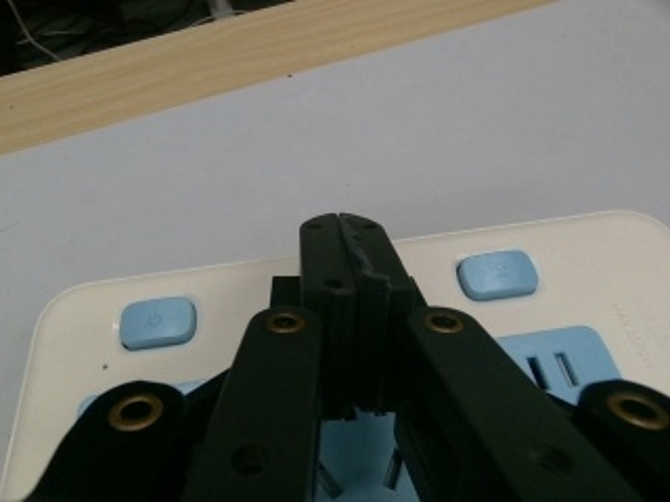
### farther from camera: the spot at pixel (183, 327) or the spot at pixel (70, 212)?
The spot at pixel (70, 212).

### Say the depth of the spot at pixel (461, 302). (in meters)
Approx. 0.111 m.

### How far away from the viewer does the spot at pixel (26, 459) sit, in meters?
Approx. 0.090 m.

### Distance of the spot at pixel (258, 270) from camera < 0.05 m? True or false?
False.

### The spot at pixel (208, 222) closer than 0.066 m to the lens? True or false?
False.

